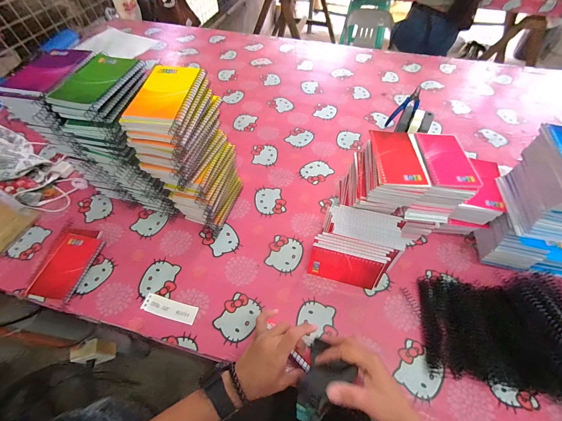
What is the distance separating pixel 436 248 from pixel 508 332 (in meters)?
0.177

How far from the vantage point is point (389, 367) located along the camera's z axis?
427 millimetres

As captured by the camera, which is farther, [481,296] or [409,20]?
[409,20]

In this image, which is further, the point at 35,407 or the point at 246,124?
the point at 35,407

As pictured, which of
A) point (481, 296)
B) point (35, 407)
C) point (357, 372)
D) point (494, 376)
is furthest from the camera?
point (35, 407)

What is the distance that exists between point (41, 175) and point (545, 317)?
1.103 meters

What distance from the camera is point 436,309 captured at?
1.537 ft

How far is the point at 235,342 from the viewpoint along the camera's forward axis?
0.451 m

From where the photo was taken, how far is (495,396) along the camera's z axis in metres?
0.403

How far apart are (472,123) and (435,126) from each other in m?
0.122

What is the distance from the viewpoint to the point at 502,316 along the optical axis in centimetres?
44.3

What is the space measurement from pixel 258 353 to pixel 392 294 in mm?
287

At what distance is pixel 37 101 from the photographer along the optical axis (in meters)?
0.381

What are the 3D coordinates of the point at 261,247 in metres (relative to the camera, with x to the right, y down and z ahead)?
(-0.042, 0.081, 0.553)

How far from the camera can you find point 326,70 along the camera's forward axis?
96.2 cm

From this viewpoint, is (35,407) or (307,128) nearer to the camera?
(307,128)

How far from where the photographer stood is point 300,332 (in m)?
0.354

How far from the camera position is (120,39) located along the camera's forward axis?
3.284 ft

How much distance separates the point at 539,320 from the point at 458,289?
116mm

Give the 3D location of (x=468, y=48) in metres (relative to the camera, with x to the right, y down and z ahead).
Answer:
(1.497, -1.297, 2.041)

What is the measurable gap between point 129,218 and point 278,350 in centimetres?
45.9

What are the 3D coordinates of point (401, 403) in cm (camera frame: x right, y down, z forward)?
(14.7, 23.5, 31.0)

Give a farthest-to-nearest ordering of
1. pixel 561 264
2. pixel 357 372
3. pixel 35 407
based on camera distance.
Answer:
pixel 35 407, pixel 561 264, pixel 357 372
